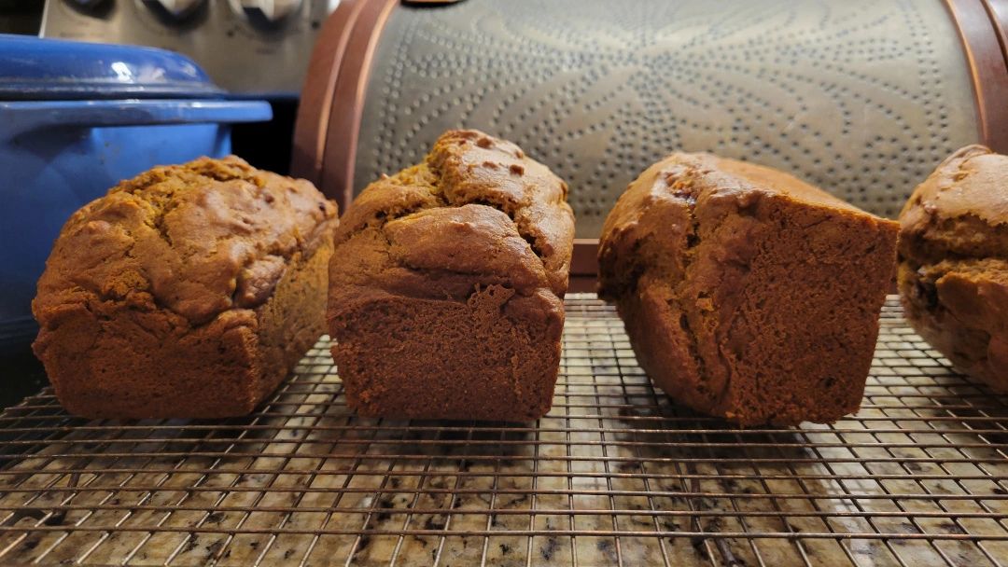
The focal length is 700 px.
width across the loaf of pumpkin bread near x=184, y=293 ... 9.2 cm
distance from camera to the loaf of pumpkin bread near x=184, y=293 ... 23.5 cm
